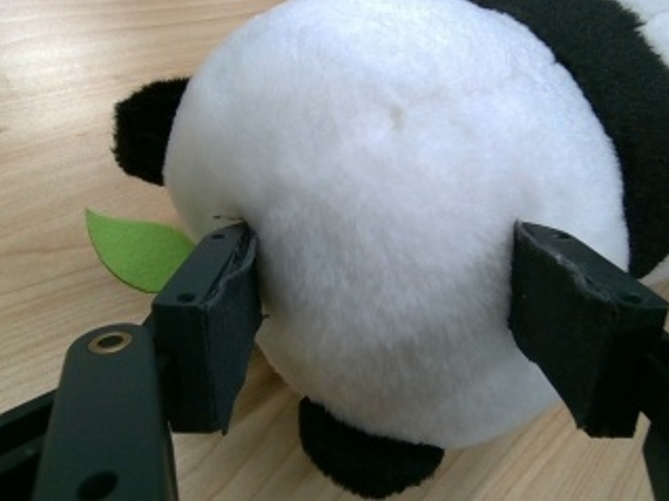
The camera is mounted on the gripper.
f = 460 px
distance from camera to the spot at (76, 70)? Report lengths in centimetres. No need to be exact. About 21 centimetres.
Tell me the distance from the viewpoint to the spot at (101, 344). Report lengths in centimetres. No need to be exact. That's 7 centimetres.
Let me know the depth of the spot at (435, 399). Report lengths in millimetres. Approximately 92 millimetres.
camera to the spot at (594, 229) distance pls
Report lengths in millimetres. Around 98 millimetres.
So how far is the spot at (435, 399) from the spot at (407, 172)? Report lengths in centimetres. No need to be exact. Looks like 5 centimetres.
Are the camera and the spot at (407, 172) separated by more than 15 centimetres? No.
